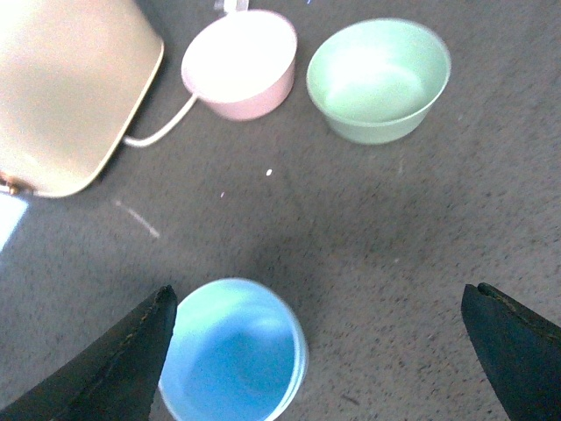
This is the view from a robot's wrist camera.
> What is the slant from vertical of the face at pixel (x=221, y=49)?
33 degrees
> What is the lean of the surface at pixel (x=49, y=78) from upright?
1 degree
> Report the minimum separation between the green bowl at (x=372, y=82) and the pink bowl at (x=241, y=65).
16 millimeters
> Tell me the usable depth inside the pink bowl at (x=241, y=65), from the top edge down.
44 millimeters
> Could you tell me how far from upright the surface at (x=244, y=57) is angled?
46 degrees
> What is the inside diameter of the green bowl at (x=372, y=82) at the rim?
116 millimeters
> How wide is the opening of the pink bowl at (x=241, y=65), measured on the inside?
112 millimeters
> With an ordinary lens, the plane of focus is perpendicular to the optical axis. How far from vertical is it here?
63 degrees
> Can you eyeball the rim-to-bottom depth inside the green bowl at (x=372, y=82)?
42 millimeters
